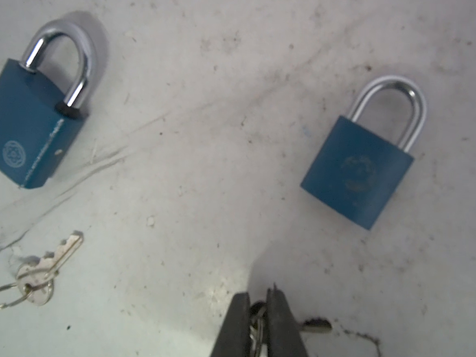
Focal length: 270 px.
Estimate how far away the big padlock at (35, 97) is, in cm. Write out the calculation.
Physical span ≈ 3.7 cm
Edges: (0, 75), (82, 126)
Span in pixels = √((82 - 0)² + (126 - 75)²) = 97 px
Depth = focal length × physical span / span in pixels = 270 × 3.7 / 97 = 10.3 cm
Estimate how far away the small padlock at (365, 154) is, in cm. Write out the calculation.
Physical span ≈ 4.3 cm
Edges: (332, 208), (412, 81)
Span in pixels = √((412 - 332)² + (208 - 81)²) = 150 px
Depth = focal length × physical span / span in pixels = 270 × 4.3 / 150 = 7.7 cm
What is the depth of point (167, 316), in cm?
11.1
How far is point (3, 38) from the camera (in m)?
0.125
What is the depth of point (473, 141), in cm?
8.3
